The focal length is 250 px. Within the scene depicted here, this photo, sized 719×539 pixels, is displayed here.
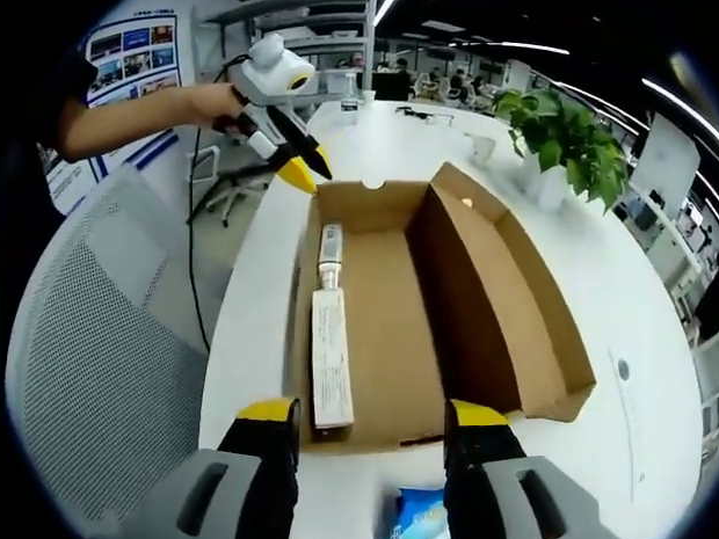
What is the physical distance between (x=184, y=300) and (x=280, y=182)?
1.096ft

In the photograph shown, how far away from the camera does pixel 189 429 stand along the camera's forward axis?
0.596ft

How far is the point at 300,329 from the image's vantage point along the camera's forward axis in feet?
0.58

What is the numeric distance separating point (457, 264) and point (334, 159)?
0.45m

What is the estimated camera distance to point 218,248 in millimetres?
1497

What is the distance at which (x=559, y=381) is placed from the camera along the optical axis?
0.19m

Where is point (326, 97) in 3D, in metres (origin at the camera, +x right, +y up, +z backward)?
(-0.300, 1.491, -1.732)

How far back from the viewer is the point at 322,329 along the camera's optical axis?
19.1cm

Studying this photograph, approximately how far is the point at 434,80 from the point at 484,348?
6617 mm

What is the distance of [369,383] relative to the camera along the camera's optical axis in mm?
218

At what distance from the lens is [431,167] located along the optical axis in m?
0.54

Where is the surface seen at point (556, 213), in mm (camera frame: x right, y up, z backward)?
(489, 152, -460)

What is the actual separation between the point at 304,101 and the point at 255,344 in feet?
7.20

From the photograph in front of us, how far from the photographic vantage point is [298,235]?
0.37 m

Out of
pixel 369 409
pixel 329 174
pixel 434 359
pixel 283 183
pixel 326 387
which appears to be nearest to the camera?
pixel 326 387

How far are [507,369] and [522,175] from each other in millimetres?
573

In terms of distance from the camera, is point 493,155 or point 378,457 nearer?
point 378,457

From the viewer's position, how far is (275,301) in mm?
286

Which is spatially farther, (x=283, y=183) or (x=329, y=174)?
(x=283, y=183)

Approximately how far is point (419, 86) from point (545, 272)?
6.12 meters

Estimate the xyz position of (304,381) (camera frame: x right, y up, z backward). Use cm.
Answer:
(-4.0, -8.0, -15.9)

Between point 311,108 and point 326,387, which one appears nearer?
point 326,387

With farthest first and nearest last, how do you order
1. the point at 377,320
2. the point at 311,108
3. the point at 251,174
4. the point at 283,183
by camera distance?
the point at 311,108 > the point at 251,174 > the point at 283,183 > the point at 377,320
